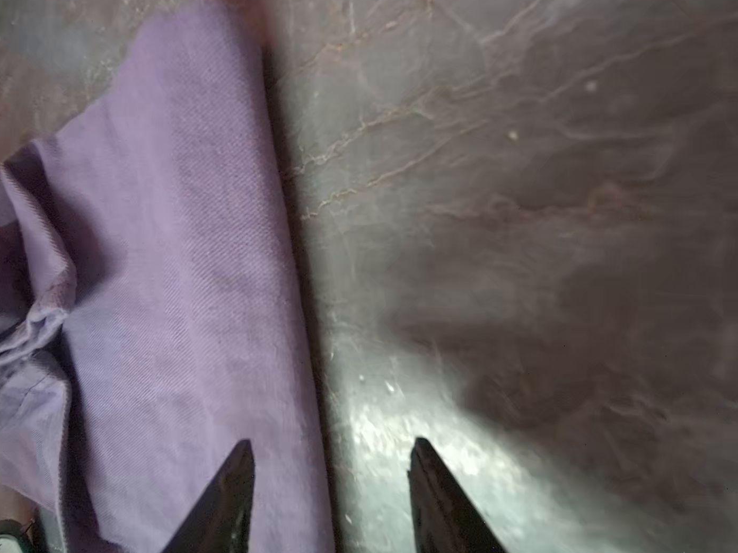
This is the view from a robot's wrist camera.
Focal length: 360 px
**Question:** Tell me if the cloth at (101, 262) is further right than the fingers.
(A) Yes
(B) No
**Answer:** B

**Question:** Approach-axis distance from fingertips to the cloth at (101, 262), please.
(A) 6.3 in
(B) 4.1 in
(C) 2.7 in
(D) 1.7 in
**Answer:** B

